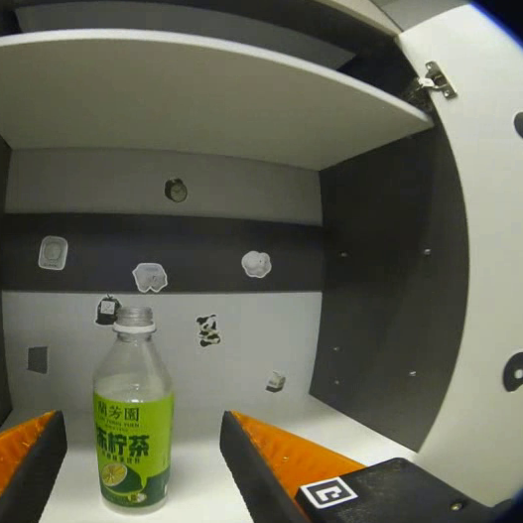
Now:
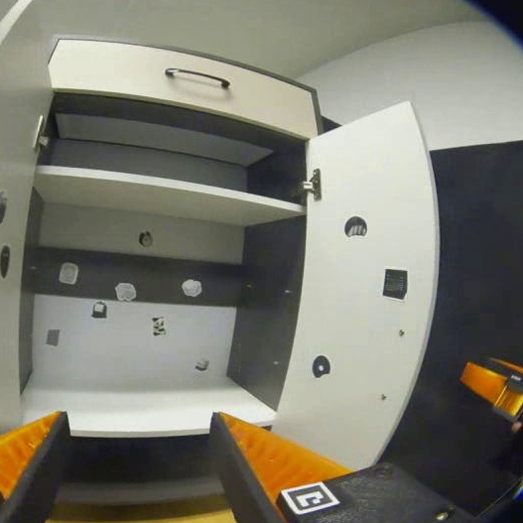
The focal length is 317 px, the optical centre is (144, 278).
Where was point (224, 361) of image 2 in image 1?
[308, 375]
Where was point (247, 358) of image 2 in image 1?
[351, 369]
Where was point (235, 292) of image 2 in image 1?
[318, 267]
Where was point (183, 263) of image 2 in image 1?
[237, 226]
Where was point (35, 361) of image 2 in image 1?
[14, 398]
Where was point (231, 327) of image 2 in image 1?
[316, 323]
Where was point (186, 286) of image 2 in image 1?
[247, 262]
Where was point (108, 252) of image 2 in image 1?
[116, 214]
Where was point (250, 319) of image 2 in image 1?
[350, 305]
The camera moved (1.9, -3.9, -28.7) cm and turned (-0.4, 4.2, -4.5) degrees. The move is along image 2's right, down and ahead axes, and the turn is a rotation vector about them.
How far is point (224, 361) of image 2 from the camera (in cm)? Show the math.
In image 1: (308, 375)
Lens distortion: too large to triangulate
Estimated depth: about 77.1 cm
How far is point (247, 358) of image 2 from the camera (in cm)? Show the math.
In image 1: (351, 369)
Lens distortion: too large to triangulate
Estimated depth: about 67.8 cm
